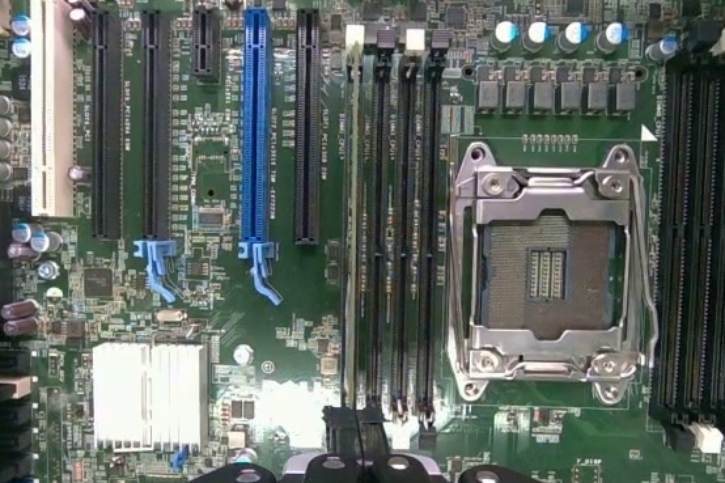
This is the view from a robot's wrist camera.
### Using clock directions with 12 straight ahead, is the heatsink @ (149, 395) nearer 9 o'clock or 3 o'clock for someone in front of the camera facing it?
3 o'clock

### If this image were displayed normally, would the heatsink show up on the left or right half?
left

